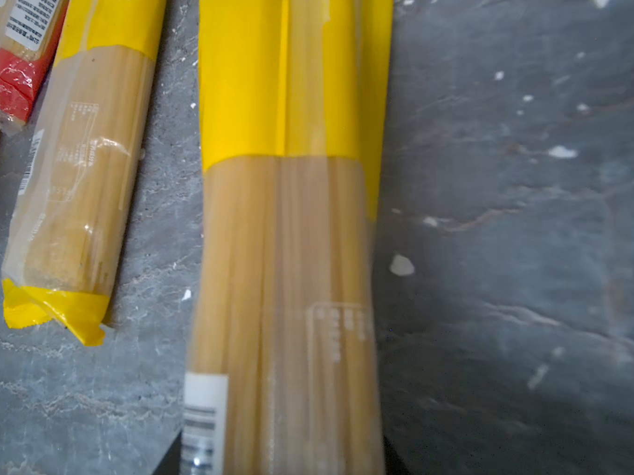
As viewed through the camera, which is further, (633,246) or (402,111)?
(402,111)

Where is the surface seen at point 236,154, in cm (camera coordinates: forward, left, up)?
(8.1, 2.2, 2.0)

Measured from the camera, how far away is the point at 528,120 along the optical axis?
0.11 metres

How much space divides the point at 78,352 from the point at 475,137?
219mm

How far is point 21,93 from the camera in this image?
0.23 metres

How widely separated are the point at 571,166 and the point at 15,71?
0.36 m

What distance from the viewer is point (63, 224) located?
0.487 feet

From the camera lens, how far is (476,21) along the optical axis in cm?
11.9

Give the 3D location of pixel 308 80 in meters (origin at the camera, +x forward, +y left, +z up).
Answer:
(0.089, 0.003, 0.042)

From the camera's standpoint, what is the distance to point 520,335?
0.10 meters

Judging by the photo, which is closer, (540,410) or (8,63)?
(540,410)

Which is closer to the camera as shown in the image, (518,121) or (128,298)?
(518,121)

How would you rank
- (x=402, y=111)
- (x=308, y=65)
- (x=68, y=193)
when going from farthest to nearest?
(x=68, y=193), (x=402, y=111), (x=308, y=65)

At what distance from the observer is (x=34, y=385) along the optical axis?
175 millimetres

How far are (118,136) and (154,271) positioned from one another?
0.238 ft

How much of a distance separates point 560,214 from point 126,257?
190 millimetres

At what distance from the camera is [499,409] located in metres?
0.10

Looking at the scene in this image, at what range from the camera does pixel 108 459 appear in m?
0.14

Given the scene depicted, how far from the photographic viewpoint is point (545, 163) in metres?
0.10

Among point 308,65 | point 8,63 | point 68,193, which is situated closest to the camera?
point 308,65

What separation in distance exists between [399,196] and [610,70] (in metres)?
0.07

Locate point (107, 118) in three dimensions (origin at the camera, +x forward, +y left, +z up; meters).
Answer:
(0.160, 0.114, 0.061)
